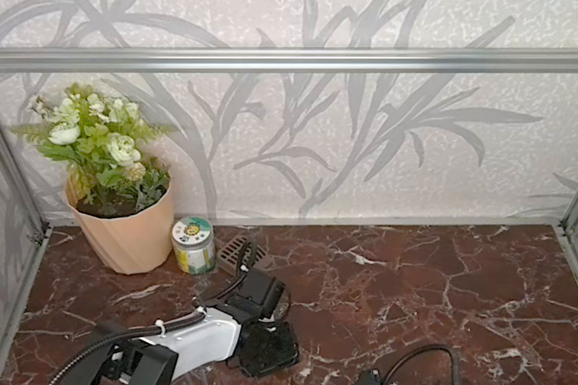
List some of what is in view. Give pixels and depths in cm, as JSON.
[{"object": "green plant white flowers", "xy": [111, 170], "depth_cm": 99.8}, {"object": "small tin can", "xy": [194, 238], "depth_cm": 109.4}, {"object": "terracotta flower pot", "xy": [138, 243], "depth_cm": 104.4}]
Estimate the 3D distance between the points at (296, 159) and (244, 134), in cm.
12.3
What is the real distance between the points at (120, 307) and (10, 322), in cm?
23.6
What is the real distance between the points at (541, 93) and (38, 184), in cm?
102.1
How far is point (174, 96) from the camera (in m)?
1.039
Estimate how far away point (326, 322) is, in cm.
107.1
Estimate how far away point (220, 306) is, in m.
0.767
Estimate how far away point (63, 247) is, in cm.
119.7
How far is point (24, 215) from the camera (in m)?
1.213
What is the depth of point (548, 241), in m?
1.207
